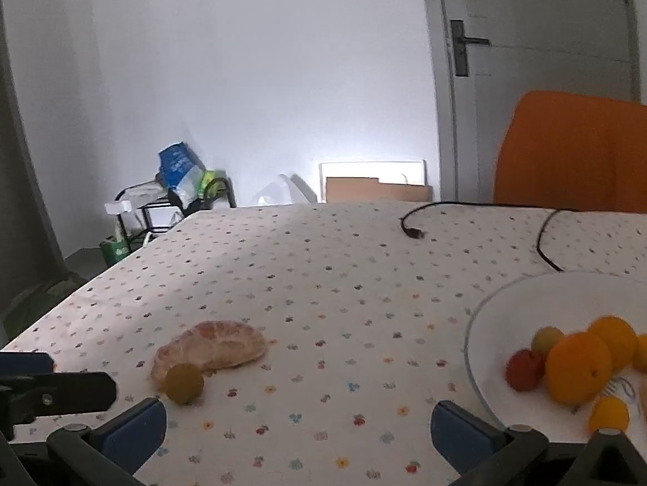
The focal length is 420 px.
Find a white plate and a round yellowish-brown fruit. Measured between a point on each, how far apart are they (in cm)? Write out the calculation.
White plate: at (567, 300), depth ≈ 25.5 cm
Round yellowish-brown fruit: at (184, 383), depth ≈ 26.0 cm
Gap across the image ≈ 27.4 cm
Depth gap = 26.0 − 25.5 = 0.5 cm
Distance = √(gap across the image² + depth gap²) = √(27.4² + 0.5²) = 27.4 cm
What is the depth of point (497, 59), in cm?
125.9
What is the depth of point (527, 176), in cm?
57.8
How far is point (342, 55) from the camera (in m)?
1.498
